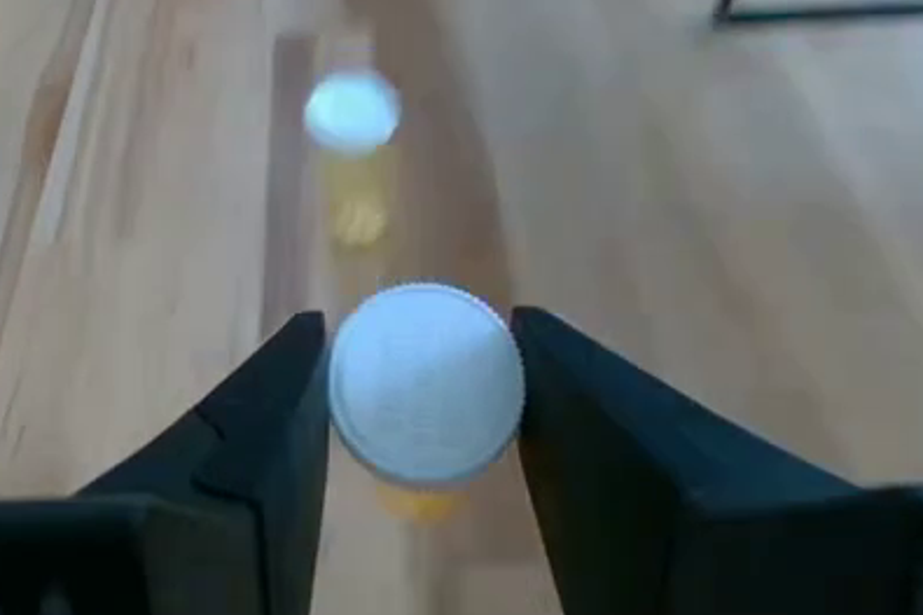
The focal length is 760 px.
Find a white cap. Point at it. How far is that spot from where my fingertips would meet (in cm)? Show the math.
Where the fingertips would meet: pixel (426, 340), depth ≈ 10.9 cm
White cap: pixel (424, 363), depth ≈ 9.6 cm
Forward = object depth - fingertip depth = 9.6 - 10.9 = -1.3 cm
Right of the fingertips ≈ -0.2 cm
Down from the fingertips ≈ 0.1 cm
Distance = sqrt(forward^2 + right^2 + down^2) = sqrt((-1.3)^2 + (-0.2)^2 + 0.1^2) = 1.3 cm
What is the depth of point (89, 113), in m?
0.32
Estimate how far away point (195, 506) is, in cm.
5.6
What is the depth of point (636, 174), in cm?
28.7
